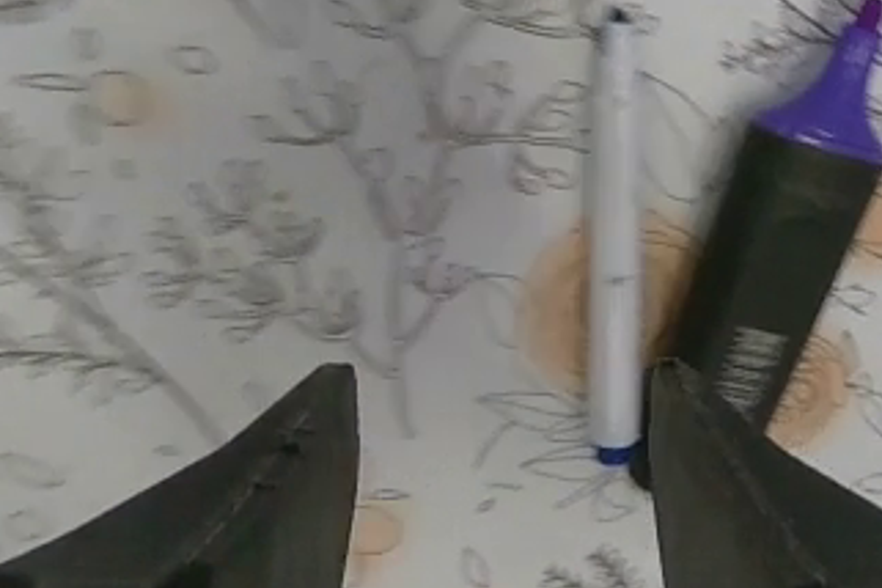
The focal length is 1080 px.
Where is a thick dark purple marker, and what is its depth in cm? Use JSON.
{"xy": [809, 160], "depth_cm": 18.6}
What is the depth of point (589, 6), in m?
0.185
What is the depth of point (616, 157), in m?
0.192
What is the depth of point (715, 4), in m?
0.189
